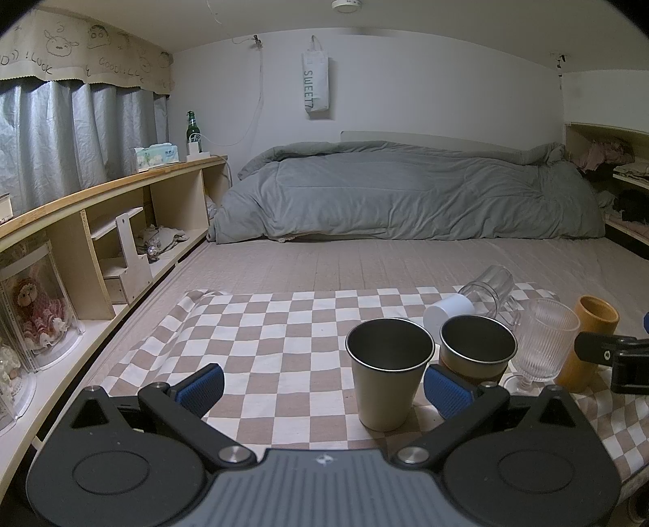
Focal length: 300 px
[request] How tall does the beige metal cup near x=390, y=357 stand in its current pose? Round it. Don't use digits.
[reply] Ten centimetres.
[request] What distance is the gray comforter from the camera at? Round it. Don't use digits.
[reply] One hundred eleven centimetres.
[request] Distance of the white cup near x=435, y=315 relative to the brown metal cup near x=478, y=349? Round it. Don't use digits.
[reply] Twelve centimetres.
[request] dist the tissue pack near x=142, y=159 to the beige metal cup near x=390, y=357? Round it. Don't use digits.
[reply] One hundred six centimetres.
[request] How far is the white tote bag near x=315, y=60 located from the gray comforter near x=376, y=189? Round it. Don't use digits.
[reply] Sixty-nine centimetres.
